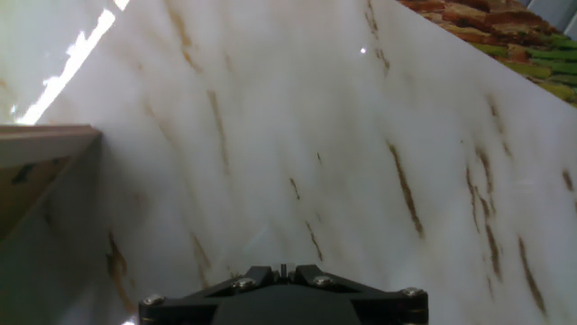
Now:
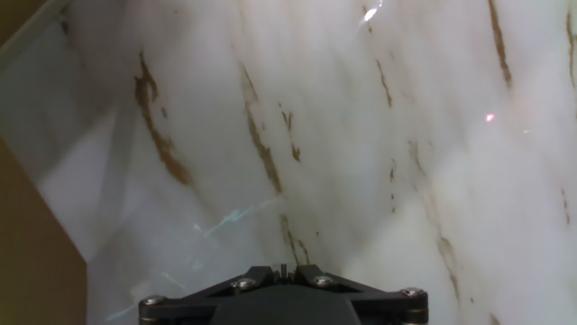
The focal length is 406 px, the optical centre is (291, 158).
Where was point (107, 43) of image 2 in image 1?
[83, 230]
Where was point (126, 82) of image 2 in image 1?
[101, 262]
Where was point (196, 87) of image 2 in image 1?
[158, 260]
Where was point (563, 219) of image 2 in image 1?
out of view
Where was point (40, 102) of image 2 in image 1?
[33, 284]
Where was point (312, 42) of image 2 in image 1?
[251, 213]
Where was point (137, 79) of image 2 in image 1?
[109, 258]
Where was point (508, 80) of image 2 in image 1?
[419, 231]
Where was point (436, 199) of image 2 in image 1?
out of view
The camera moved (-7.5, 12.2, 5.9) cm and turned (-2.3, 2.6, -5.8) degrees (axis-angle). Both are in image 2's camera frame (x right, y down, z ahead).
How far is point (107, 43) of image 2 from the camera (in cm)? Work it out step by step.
Same point in image 1: (83, 230)
Lens distortion: small
Without the rotation = (83, 230) rotated by (2.3, -2.6, 5.8) degrees = (55, 192)
Shift in y = 192 - 43 = 149 px
Pixels from centre = 192 - 158 = 34 px
Depth = (focal length · move down - pixels from centre · move ahead) / shift = (406 · 12.2 - 34 · 5.9) / 149 = (4953.2 - 200.6) / 149 = 4752.6 / 149 = 31.9 cm
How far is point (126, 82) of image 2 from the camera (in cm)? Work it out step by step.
Same point in image 1: (101, 262)
Lens distortion: small
Without the rotation = (101, 262) rotated by (2.3, -2.6, 5.8) degrees = (71, 226)
Shift in y = 226 - 82 = 144 px
Pixels from centre = 226 - 158 = 68 px
Depth = (focal length · move down - pixels from centre · move ahead) / shift = (406 · 12.2 - 68 · 5.9) / 144 = (4953.2 - 401.2) / 144 = 4552 / 144 = 31.6 cm
